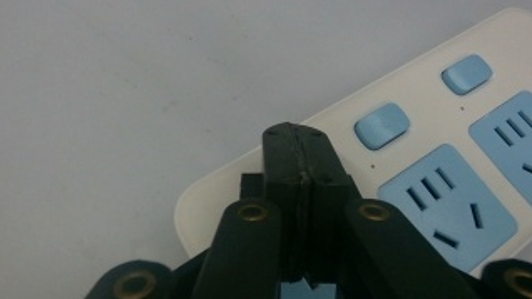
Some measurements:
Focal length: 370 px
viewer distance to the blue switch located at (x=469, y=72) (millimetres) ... 132
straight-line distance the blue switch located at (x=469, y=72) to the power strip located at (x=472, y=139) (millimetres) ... 26
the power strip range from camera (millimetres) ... 123
